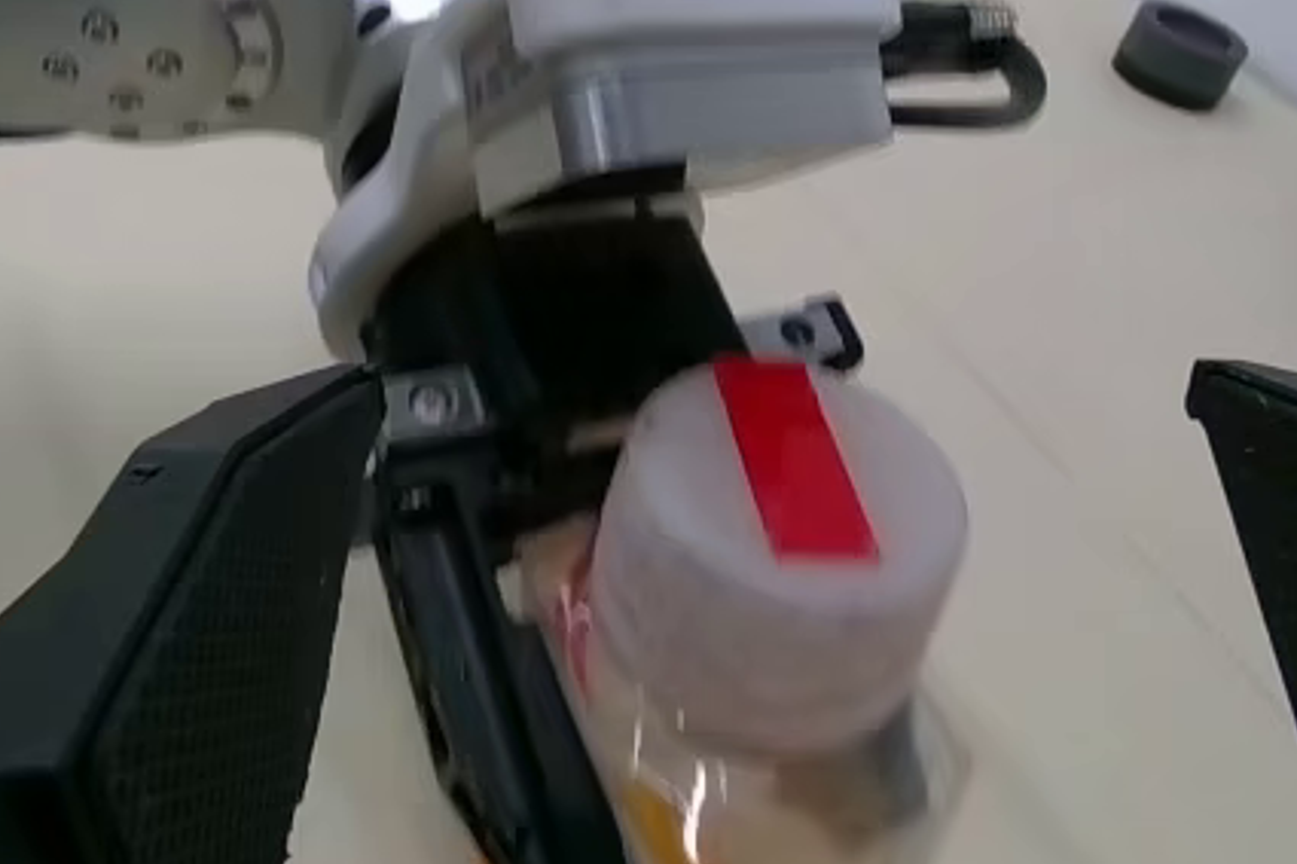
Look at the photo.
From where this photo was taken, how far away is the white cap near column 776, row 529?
Approximately 124 millimeters
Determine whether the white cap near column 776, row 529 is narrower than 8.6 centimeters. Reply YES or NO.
YES
